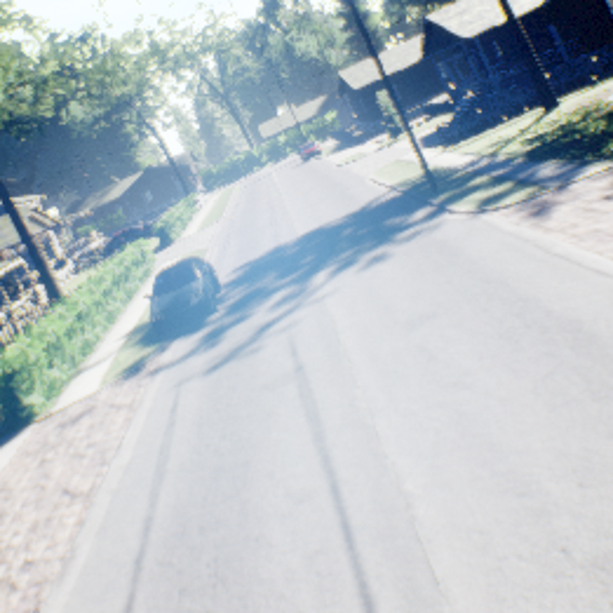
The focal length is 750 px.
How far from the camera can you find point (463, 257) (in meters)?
17.3

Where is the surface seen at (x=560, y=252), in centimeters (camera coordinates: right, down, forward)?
(472, -115, 1477)

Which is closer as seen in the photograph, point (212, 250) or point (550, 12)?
point (212, 250)

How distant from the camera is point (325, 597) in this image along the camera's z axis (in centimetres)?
814

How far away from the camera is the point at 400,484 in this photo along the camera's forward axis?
949 cm

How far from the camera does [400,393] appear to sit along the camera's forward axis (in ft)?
39.0

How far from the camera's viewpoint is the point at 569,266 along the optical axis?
45.5 feet

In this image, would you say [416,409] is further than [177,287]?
No

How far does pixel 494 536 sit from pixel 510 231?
10832mm

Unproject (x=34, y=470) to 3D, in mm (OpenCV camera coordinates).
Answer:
(-5591, 3206, 15838)

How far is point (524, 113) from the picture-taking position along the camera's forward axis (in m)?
36.3

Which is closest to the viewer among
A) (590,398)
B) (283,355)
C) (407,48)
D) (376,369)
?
(590,398)

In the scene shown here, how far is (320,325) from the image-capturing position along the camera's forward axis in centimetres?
1709

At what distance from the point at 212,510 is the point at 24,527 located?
4136mm

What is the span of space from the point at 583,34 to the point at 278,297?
27865mm

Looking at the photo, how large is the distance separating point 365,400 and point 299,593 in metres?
4.21

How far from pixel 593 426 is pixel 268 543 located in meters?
3.87

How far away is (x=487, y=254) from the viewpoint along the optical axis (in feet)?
54.7

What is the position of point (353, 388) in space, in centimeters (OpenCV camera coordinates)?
(71, 120, 1285)

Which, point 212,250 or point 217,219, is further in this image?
point 217,219

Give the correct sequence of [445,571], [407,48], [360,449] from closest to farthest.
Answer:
1. [445,571]
2. [360,449]
3. [407,48]

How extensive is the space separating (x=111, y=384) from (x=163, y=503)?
873 cm

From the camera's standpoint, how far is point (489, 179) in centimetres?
2400
